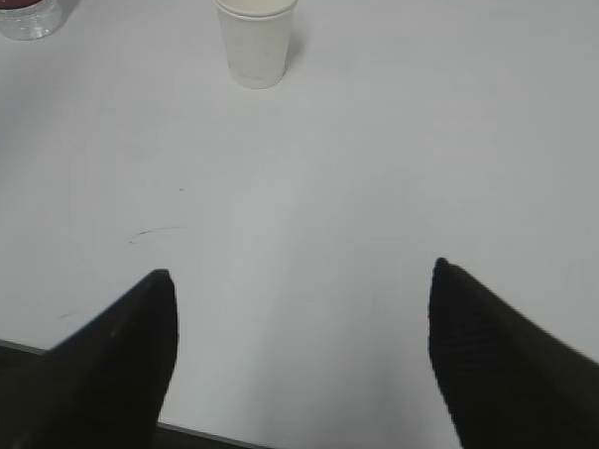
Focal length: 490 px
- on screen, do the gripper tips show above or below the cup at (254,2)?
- Below
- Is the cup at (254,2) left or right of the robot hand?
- Left
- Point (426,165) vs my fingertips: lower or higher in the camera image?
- Higher
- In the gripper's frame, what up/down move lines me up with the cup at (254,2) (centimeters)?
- 4.7 centimeters up
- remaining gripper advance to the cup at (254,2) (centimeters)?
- 38.5 centimeters
